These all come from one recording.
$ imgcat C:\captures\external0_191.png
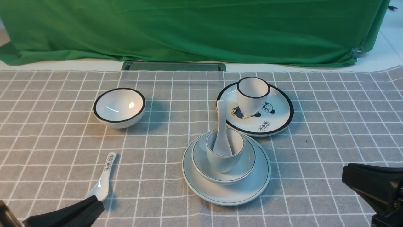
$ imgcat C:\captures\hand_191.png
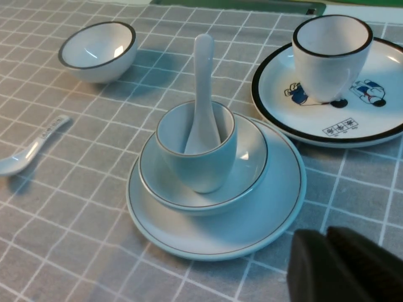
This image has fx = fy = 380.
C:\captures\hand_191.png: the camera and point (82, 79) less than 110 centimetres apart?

yes

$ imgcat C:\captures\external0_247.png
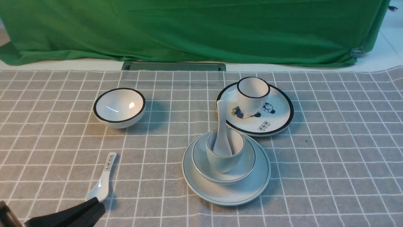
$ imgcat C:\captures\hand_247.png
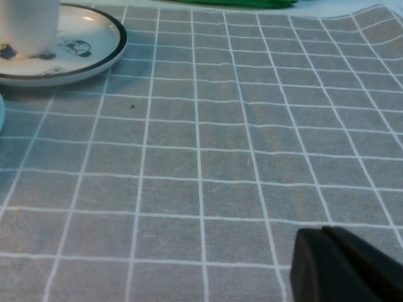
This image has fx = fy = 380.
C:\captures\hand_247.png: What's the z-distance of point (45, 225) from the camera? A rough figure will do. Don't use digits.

twenty-six centimetres

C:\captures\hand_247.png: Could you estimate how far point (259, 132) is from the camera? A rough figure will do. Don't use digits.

thirty-seven centimetres

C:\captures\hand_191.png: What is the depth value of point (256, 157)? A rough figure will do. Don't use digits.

thirty-six centimetres

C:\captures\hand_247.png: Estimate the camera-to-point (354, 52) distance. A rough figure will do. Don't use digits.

fifty-two centimetres

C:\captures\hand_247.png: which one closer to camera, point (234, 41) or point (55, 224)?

point (55, 224)

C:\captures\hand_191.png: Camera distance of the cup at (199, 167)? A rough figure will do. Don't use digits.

thirty-three centimetres

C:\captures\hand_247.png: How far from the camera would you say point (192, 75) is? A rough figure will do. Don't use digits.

forty-four centimetres

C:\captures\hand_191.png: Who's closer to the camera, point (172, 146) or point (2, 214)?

point (172, 146)

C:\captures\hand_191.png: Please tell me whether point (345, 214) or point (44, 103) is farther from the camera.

point (44, 103)

